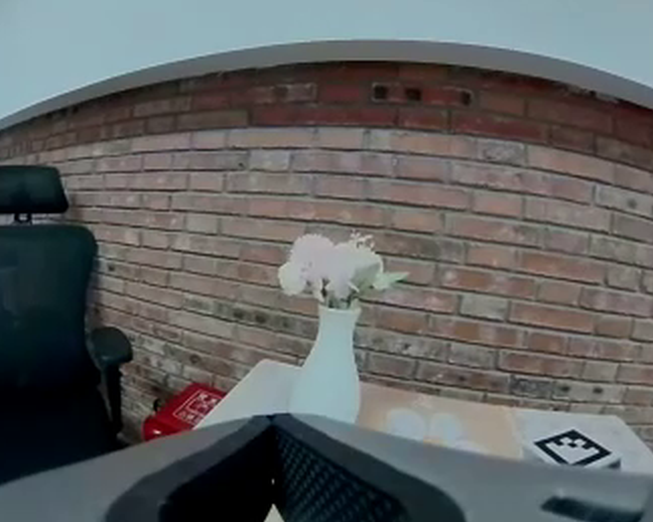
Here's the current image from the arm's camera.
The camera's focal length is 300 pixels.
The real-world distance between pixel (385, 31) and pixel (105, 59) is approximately 77.2 cm.
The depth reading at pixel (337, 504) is 7.3 cm.
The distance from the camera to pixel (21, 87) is 73.4 cm.
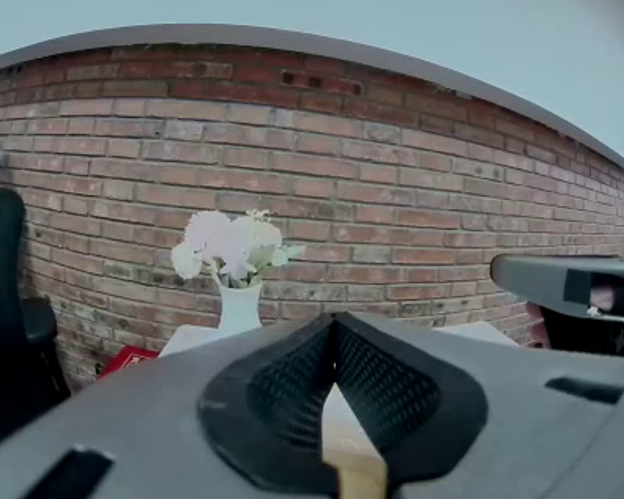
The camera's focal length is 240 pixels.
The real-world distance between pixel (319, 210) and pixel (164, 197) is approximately 42.6 cm.
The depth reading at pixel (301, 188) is 61.7 cm.
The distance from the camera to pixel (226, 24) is 36.4 cm.
